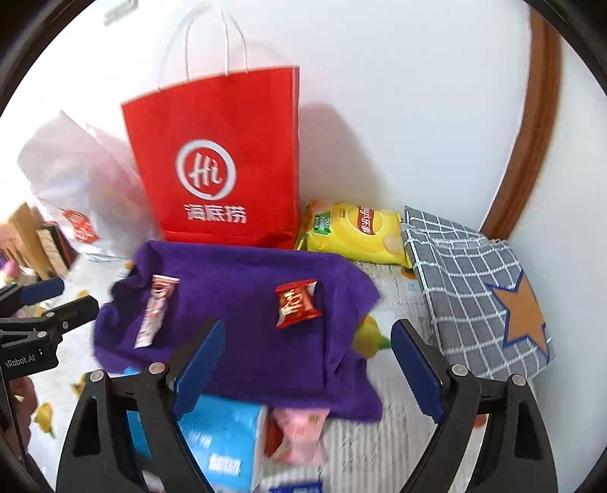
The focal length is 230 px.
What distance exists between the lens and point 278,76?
169 mm

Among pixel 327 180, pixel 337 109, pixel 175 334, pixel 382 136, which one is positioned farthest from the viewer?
pixel 327 180

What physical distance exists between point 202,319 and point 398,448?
28.8 cm

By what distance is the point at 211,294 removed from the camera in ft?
1.02

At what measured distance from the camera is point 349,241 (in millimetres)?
347

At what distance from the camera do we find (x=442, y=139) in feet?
1.09

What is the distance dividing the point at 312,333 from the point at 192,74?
0.43m

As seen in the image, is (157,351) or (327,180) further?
(327,180)

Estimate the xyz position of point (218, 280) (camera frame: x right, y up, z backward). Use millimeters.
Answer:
(-133, -34, -327)

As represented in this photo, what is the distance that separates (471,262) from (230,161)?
419mm

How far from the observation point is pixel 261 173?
9.99 inches

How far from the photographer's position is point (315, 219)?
0.36 m

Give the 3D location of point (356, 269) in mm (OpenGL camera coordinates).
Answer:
(66, -15, -315)

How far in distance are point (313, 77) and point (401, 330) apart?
0.36 meters

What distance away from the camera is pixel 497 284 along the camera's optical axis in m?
0.32

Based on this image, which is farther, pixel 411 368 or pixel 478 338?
pixel 478 338

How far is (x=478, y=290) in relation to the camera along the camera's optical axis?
1.016ft
